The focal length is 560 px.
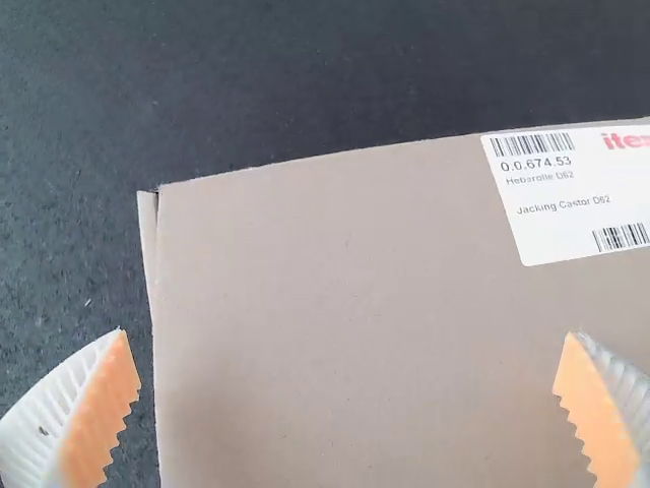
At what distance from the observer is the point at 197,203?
150 mm

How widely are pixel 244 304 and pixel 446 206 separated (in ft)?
0.196

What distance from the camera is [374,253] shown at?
0.483 feet

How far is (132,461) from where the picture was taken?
0.737 feet

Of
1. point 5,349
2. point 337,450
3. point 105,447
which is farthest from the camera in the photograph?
point 5,349

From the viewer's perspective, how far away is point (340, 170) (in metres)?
0.150

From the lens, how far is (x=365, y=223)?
0.487ft

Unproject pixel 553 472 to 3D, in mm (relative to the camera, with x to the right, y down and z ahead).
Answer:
(56, 60, 134)

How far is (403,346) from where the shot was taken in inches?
5.65

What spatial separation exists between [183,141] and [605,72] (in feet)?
0.709

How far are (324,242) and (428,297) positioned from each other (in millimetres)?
31

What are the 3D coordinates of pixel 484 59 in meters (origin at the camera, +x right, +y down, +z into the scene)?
(0.065, -0.095, 0.252)

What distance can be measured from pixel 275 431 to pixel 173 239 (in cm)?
5.9

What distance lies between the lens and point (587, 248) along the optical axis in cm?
14.6

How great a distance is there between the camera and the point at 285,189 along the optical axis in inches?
5.90

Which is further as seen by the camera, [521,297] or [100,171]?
[100,171]

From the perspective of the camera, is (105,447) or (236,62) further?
(236,62)
